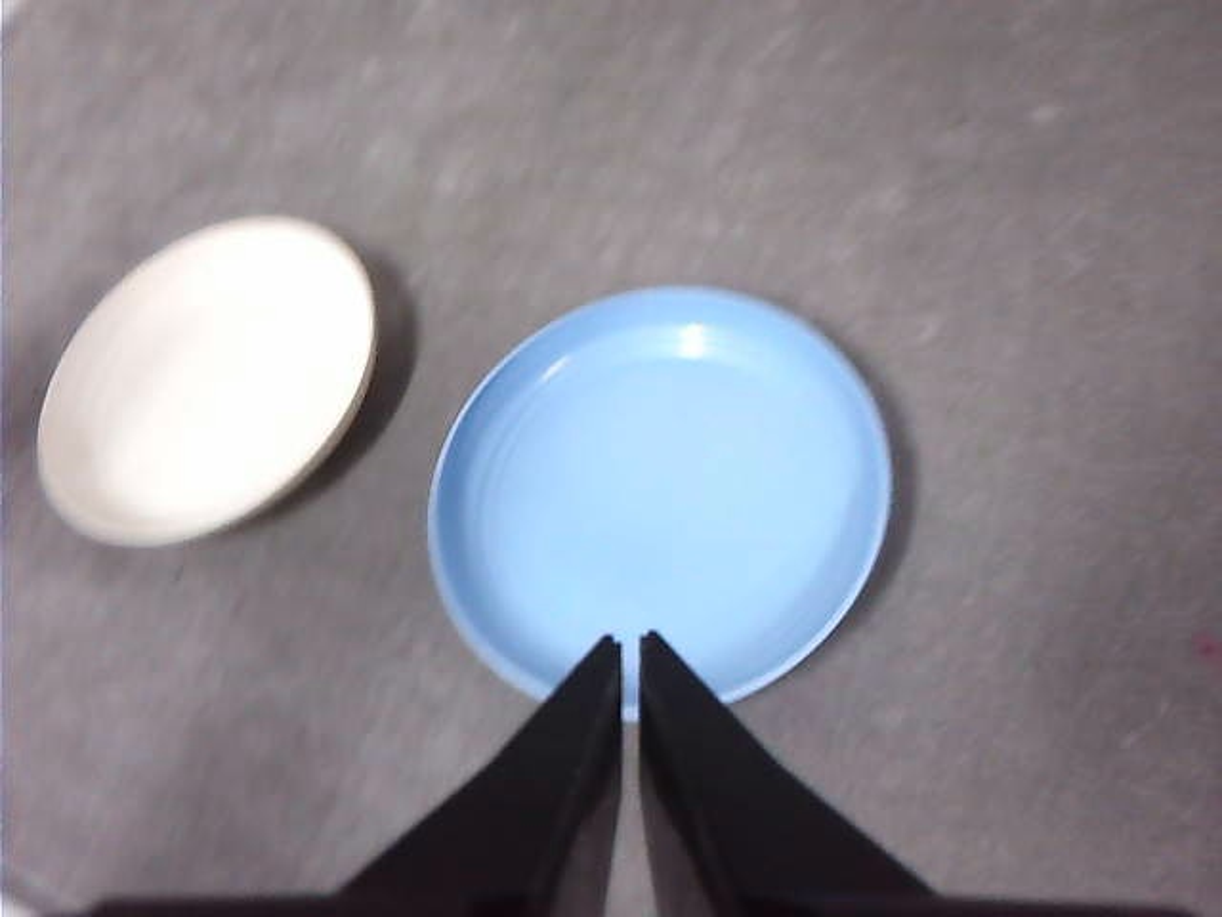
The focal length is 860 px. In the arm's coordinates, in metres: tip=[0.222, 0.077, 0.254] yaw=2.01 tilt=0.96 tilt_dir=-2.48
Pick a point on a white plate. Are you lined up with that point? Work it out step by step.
White plate: pixel (214, 377)
Going straight down, the gripper lands at: (816, 859)
Error right in the picture ≈ -0.297 m
Error up in the picture ≈ 0.247 m
Picture right, in the arm's axes = (cos(yaw), sin(yaw)) = (cos(2.01), sin(2.01)) = (-0.425, 0.905)
Picture up, in the arm's axes = (-sin(yaw), cos(yaw)) = (-0.905, -0.425)
Move = error right * picture right + error up * picture up = -0.297 * (-0.425, 0.905) + 0.247 * (-0.905, -0.425) = (-0.097, -0.374) m
Goal = tip + move = (0.222, 0.077) + (-0.097, -0.374) = (0.125, -0.297) m
Length of the move = sqrt((-0.097)^2 + (-0.374)^2) = 0.386 m
Lined up (within 0.02 m)? 0.386 >= 0.02, so no
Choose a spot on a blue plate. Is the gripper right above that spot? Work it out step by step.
Blue plate: pixel (669, 467)
Going straight down, the gripper lands at: (816, 859)
Error right in the picture ≈ -0.045 m
Error up in the picture ≈ 0.160 m
Picture right, in the arm's axes = (cos(yaw), sin(yaw)) = (cos(2.01), sin(2.01)) = (-0.425, 0.905)
Picture up, in the arm's axes = (-sin(yaw), cos(yaw)) = (-0.905, -0.425)
Move = error right * picture right + error up * picture up = -0.045 * (-0.425, 0.905) + 0.160 * (-0.905, -0.425) = (-0.126, -0.109) m
Goal = tip + move = (0.222, 0.077) + (-0.126, -0.109) = (0.096, -0.032) m
Length of the move = sqrt((-0.126)^2 + (-0.109)^2) = 0.167 m
Lined up (within 0.02 m)? 0.167 >= 0.02, so no
